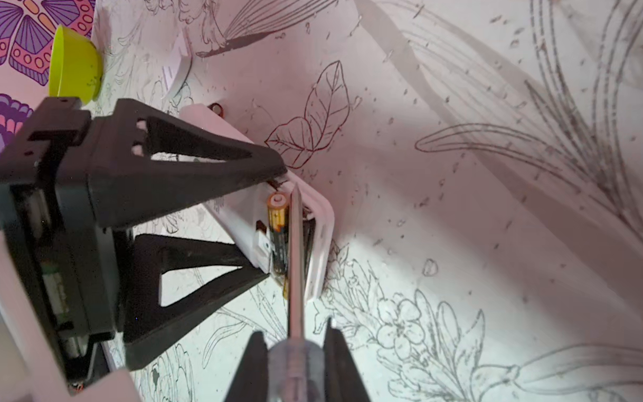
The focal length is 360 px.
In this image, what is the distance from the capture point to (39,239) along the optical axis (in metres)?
0.118

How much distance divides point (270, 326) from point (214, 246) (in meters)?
0.052

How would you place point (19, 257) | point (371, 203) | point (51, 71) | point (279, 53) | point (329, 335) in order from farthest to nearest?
point (51, 71) > point (279, 53) > point (371, 203) > point (19, 257) > point (329, 335)

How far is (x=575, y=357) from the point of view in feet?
0.367

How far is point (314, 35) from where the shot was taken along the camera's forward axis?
6.91 inches

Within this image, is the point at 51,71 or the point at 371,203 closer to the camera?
the point at 371,203

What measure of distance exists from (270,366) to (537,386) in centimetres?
8.4

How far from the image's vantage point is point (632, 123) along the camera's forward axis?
0.322 ft

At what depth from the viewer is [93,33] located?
0.500 meters

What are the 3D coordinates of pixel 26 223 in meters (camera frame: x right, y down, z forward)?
(-0.097, 0.007, 0.112)

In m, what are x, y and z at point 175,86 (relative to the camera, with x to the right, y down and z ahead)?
(-0.123, -0.089, 0.280)

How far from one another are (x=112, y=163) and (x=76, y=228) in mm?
24

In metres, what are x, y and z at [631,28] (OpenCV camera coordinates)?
(0.082, -0.043, 0.096)

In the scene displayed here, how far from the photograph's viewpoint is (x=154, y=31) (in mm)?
328

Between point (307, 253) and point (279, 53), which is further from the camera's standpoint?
point (279, 53)

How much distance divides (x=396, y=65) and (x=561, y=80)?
0.188ft

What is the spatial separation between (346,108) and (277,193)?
1.91 inches

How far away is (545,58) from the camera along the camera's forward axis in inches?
4.31

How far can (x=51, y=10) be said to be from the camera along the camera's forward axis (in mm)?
518

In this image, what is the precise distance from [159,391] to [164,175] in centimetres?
26.1

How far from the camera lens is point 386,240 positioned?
15.2 centimetres

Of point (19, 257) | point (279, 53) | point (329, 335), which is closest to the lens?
point (329, 335)

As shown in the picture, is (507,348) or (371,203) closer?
(507,348)
